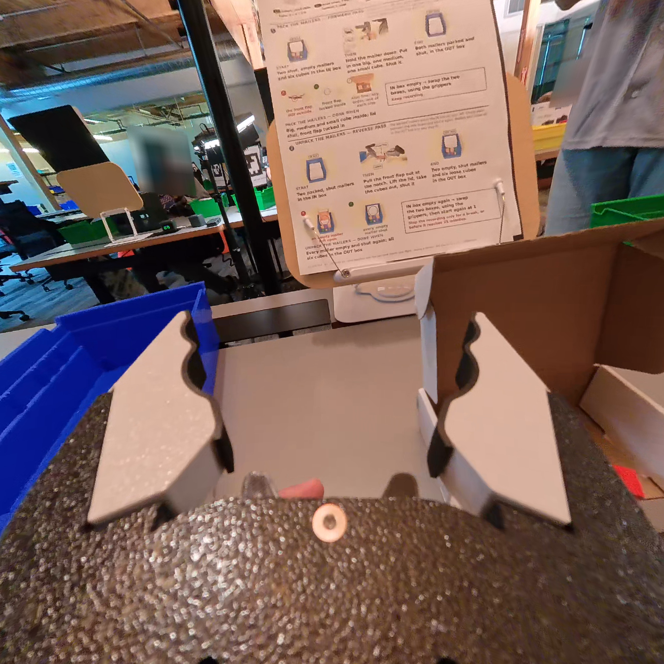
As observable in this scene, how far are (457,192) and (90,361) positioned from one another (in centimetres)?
58.5

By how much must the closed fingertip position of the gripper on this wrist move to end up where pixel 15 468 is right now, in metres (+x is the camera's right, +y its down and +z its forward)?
(-0.323, 0.154, 0.132)

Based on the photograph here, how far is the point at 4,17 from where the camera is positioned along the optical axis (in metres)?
4.092

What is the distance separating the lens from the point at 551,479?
6.1 centimetres

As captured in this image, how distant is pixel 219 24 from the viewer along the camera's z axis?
4670mm

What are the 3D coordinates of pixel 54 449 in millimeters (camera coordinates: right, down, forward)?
(-323, 137, 324)

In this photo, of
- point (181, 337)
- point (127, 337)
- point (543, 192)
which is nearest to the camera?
point (181, 337)

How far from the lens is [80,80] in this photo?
4924mm

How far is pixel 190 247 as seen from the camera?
1820mm

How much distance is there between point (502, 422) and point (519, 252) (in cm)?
15.2

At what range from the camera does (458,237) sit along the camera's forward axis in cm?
36.4

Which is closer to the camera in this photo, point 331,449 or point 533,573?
point 533,573

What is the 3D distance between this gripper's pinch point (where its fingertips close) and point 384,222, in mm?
257

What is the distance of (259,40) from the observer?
15.746ft

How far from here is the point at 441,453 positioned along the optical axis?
0.071m

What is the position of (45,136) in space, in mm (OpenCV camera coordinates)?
(-1321, -901, 1283)

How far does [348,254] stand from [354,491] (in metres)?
0.272

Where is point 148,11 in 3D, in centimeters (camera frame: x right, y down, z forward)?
(-290.8, -509.4, 442.4)

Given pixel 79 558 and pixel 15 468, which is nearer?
pixel 79 558

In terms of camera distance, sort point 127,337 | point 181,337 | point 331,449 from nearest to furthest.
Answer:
point 181,337
point 331,449
point 127,337

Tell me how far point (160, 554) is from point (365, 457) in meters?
0.235

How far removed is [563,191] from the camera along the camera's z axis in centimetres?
74.2

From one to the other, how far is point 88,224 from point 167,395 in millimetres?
2378

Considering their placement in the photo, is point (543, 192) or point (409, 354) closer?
point (409, 354)

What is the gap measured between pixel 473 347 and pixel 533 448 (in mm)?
41

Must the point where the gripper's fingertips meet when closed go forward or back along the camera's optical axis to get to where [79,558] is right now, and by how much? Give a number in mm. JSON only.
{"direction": "back", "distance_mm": 104}

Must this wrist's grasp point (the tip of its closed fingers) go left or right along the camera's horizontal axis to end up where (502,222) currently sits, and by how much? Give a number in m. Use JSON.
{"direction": "right", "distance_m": 0.222}
